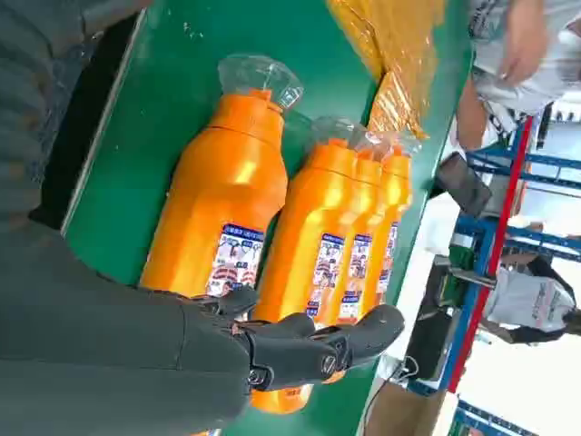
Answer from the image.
**The surface at (484, 279) is how far from the camera? Use a full sentence.**
The z-distance from the camera to the surface at (484, 279) is 193.2 centimetres.

**How far are the surface at (486, 122) and the surface at (379, 143) from each other? Use a full sentence.**
The 3D distance between the surface at (486, 122) and the surface at (379, 143) comes to 71.2 centimetres.

**Distance, the surface at (111, 96) to the surface at (484, 279)? Use a full sentence.**
The Euclidean distance from the surface at (111, 96) to the surface at (484, 279) measures 205.6 centimetres.

